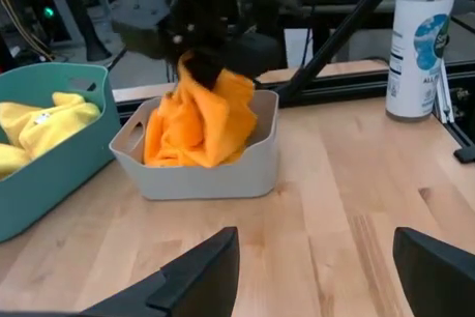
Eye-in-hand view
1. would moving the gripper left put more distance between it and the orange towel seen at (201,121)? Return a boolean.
false
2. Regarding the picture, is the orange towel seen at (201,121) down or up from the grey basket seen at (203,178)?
up
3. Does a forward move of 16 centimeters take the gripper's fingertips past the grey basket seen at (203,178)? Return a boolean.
false
